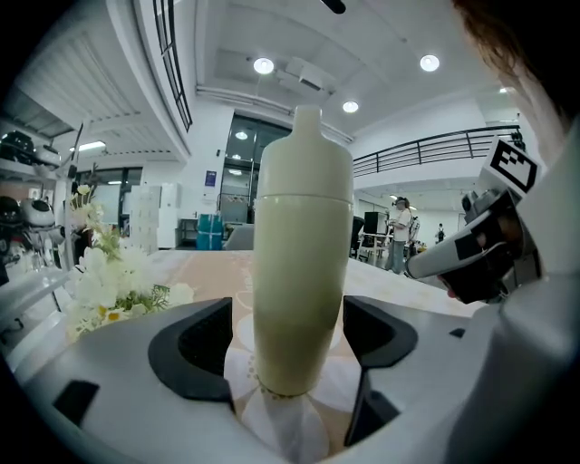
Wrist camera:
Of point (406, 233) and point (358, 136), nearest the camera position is point (406, 233).
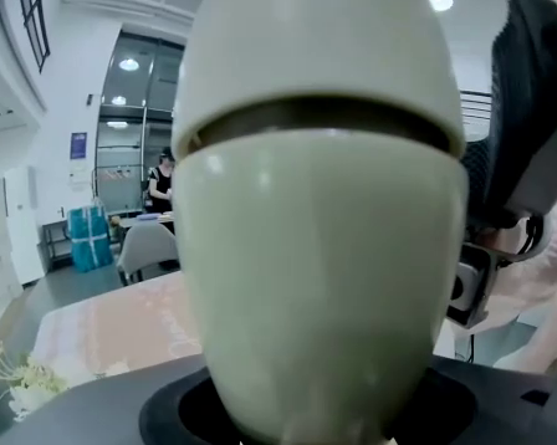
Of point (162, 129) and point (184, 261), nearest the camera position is point (184, 261).
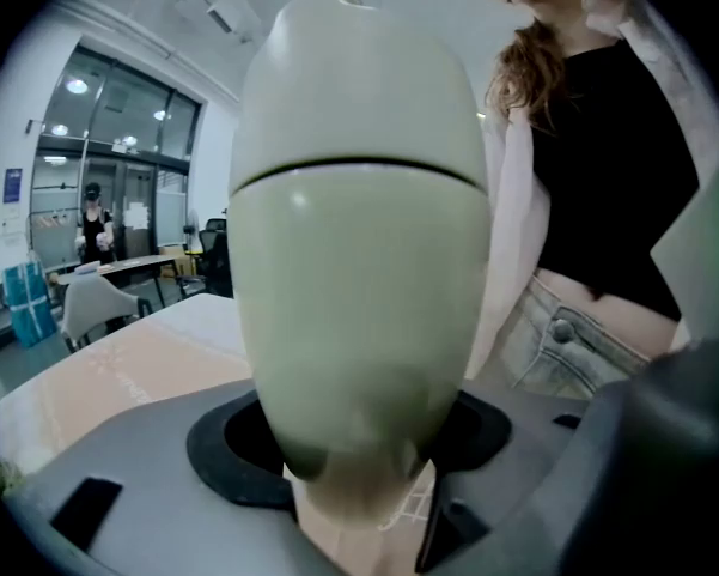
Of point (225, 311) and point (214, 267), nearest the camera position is point (225, 311).
